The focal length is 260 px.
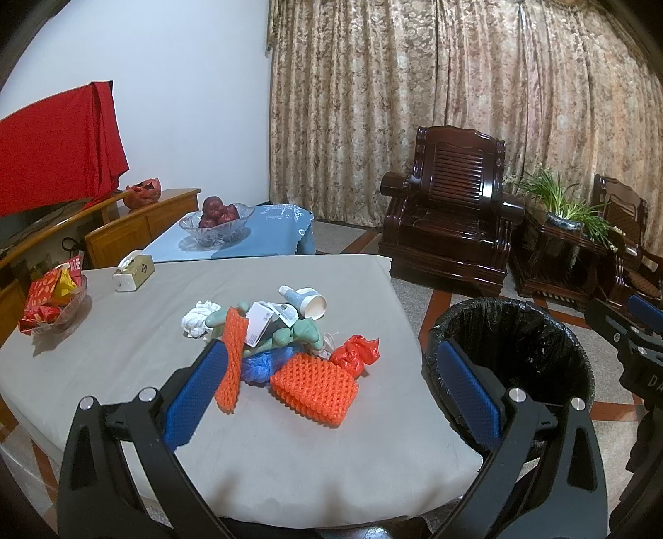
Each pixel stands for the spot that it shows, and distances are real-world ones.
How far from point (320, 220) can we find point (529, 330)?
2.32 metres

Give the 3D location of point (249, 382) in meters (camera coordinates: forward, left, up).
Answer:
(0.333, 0.124, -0.160)

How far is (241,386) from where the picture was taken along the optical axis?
0.33 m

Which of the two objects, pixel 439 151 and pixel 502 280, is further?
pixel 439 151

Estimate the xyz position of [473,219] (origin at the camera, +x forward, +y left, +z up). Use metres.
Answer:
(1.587, -0.987, 0.373)

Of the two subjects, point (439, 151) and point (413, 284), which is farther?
point (439, 151)

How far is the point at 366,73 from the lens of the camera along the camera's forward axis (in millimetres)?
1749

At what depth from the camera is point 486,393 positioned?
2.65 inches

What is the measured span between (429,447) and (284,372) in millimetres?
211

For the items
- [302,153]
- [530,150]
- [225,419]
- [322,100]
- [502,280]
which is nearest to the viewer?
[225,419]

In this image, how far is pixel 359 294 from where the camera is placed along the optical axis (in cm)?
53.8

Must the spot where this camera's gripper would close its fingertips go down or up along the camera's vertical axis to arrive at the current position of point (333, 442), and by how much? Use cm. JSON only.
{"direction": "down", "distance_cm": 16.9}

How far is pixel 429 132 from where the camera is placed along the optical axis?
5.395 feet

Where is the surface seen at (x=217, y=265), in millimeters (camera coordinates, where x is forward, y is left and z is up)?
(650, 321, 19)

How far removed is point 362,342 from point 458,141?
1.86m

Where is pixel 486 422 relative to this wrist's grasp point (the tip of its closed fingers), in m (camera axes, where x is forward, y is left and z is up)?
(-0.070, -0.049, -0.014)

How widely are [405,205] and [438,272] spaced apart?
0.44m

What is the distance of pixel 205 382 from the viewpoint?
0.275 ft

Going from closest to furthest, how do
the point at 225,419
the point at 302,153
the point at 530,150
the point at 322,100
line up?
the point at 225,419, the point at 530,150, the point at 322,100, the point at 302,153

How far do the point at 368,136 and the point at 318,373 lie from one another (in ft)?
7.25

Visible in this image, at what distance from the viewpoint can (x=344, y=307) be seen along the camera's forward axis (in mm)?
499

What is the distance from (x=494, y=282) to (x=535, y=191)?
0.78 m

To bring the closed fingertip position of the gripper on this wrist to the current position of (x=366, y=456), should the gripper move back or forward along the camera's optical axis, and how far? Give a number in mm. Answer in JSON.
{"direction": "forward", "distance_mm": 109}

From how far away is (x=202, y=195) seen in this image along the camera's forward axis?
187.3 cm

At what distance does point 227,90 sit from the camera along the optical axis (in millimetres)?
1718

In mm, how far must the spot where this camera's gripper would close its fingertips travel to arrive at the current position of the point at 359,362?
233

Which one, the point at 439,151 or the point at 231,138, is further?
the point at 231,138
